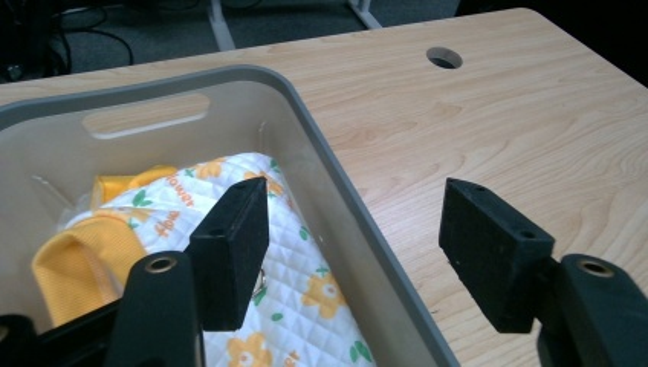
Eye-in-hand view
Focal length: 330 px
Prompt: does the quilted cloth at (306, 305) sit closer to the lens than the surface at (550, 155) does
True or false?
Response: true

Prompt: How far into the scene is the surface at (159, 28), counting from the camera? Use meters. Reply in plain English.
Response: The surface at (159, 28) is at a depth of 1.487 meters.

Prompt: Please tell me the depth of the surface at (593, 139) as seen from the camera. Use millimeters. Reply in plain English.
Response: From where the picture was taken, the surface at (593, 139) is about 378 millimeters away.

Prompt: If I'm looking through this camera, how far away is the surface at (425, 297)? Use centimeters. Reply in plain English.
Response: The surface at (425, 297) sits 24.9 centimeters from the camera.

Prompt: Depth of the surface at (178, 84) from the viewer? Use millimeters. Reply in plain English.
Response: The surface at (178, 84) has a depth from the camera of 227 millimeters.

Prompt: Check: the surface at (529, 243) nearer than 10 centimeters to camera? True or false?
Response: true

